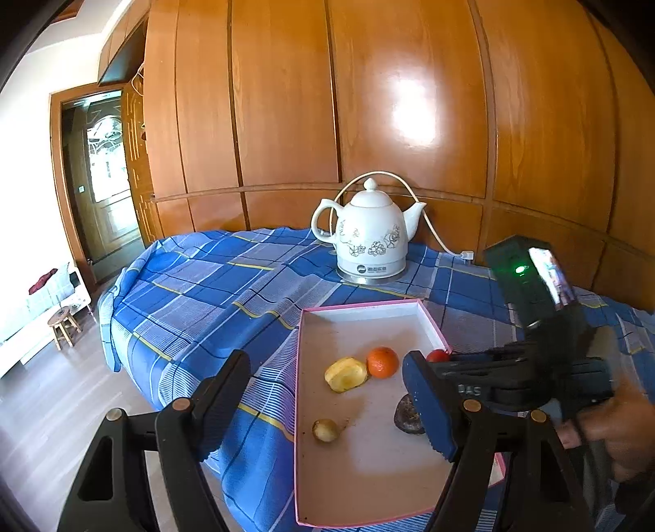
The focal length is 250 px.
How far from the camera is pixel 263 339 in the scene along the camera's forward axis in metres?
0.353

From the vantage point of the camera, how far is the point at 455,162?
0.475m

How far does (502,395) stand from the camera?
0.344 ft

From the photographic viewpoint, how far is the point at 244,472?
0.655ft

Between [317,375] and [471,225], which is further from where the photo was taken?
[471,225]

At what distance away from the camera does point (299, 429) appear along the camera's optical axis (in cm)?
22.2

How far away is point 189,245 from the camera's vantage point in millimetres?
758

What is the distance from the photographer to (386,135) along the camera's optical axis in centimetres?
52.1

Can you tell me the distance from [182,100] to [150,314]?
36.13 inches

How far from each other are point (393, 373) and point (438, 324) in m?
0.140

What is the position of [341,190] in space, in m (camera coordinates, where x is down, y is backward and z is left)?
(-0.254, -0.639, -0.043)

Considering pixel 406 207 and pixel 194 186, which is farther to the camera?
pixel 194 186

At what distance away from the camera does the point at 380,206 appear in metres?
0.450

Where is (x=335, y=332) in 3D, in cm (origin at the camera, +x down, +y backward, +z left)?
(6.9, -37.3, -1.4)

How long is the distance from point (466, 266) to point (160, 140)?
1.381 meters

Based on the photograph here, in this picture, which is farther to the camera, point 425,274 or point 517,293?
point 425,274

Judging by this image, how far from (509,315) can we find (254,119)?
85.6cm

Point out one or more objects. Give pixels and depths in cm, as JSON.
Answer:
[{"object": "green light", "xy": [520, 269], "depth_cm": 11.1}, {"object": "wooden wall panels", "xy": [286, 102], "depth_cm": 58.0}]
